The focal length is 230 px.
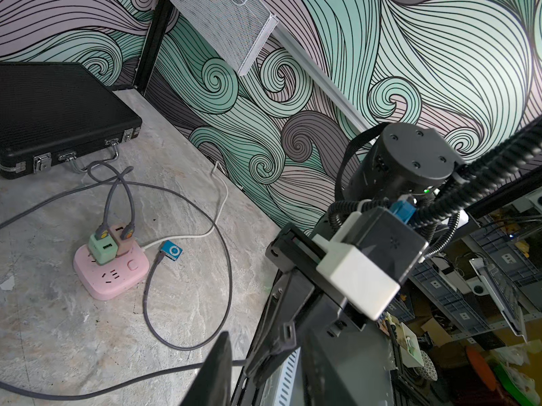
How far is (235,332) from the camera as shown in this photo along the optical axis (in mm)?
496

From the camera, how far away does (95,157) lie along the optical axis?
1.697 ft

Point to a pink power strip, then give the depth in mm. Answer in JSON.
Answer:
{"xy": [110, 277], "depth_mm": 382}

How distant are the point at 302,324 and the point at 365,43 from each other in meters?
0.658

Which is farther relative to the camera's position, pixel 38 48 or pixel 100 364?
pixel 38 48

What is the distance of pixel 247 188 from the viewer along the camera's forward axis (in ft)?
2.870

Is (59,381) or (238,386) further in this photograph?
(238,386)

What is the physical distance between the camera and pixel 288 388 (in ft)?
1.617

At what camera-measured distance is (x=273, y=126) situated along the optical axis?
74.5 cm

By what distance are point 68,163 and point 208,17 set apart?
0.466 metres

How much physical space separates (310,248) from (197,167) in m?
0.610

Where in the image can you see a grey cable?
[230,277]

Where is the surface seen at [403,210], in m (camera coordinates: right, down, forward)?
(0.076, 0.004, 0.132)

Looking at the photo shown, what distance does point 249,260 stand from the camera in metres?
0.638

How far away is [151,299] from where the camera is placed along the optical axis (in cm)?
43.0

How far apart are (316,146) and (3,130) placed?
69.8 centimetres

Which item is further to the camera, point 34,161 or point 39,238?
point 34,161

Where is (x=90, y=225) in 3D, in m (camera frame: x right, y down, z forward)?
(-0.351, 0.041, 0.435)

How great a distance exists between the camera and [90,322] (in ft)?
1.168
